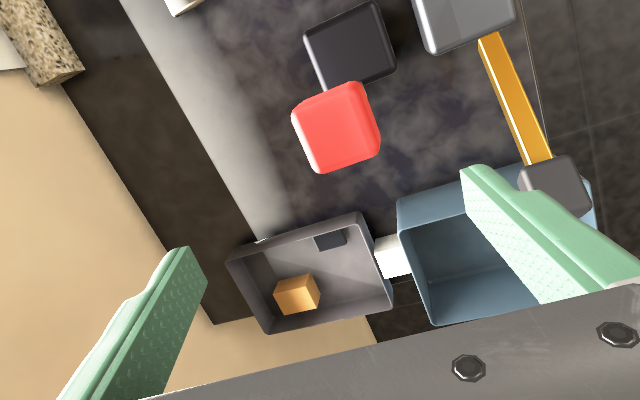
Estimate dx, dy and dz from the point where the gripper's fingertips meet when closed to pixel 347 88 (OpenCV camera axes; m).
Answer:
(0.016, -0.084, 0.093)

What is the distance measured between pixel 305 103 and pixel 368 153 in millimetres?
55

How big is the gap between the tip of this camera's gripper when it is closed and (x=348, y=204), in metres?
0.491

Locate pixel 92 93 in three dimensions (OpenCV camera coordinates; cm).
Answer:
(-38.4, -18.0, 63.5)

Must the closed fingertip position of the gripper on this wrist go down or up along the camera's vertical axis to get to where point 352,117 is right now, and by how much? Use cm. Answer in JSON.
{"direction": "up", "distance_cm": 6.6}

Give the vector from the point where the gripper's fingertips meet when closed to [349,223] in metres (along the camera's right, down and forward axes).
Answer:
(0.045, 0.026, 0.452)

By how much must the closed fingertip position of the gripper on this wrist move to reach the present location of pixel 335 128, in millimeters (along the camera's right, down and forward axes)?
(8, -60, 101)

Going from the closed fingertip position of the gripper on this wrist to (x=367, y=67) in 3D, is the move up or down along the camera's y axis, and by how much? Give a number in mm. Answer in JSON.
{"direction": "up", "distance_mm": 177}

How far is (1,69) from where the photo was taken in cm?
54.2

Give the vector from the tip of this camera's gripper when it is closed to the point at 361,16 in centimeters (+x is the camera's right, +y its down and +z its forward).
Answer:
(4.7, -23.0, 29.4)

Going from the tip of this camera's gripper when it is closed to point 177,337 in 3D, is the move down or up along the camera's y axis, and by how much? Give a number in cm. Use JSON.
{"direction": "down", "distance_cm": 3.5}

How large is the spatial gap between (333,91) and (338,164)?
4.9 centimetres

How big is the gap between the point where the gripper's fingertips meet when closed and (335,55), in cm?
37.1

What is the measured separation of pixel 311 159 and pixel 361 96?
0.055 meters

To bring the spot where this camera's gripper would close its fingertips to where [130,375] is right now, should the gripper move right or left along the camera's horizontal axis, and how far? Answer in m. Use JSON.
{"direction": "left", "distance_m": 0.053}

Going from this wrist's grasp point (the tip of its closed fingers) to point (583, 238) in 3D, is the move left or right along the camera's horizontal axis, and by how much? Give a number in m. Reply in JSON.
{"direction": "right", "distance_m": 0.060}

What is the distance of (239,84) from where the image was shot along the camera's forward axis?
0.586 meters

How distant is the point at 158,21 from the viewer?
567 millimetres

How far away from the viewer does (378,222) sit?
646mm

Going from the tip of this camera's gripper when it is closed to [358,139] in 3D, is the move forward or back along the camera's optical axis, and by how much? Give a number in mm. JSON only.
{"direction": "forward", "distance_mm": 101}
